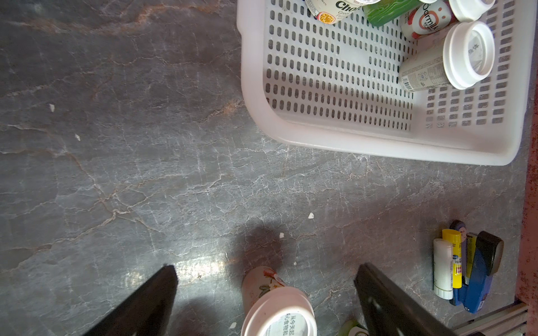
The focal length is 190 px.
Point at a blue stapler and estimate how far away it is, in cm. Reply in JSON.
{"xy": [469, 295], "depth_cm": 34.9}
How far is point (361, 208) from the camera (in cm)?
29.0
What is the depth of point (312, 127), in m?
0.135
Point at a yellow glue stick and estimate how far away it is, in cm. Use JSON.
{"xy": [451, 235], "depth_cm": 34.0}
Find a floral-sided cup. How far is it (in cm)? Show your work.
Position in the image: (262, 280)
Edge pixels: (242, 296), (275, 273)
Size in pixels = √((275 - 242)² + (296 - 273)²) = 40 px
Actual size ≈ 4.3 cm
Depth = focal length × actual size / size in pixels = 190 × 4.3 / 40 = 20.4 cm
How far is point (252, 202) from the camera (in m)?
0.232
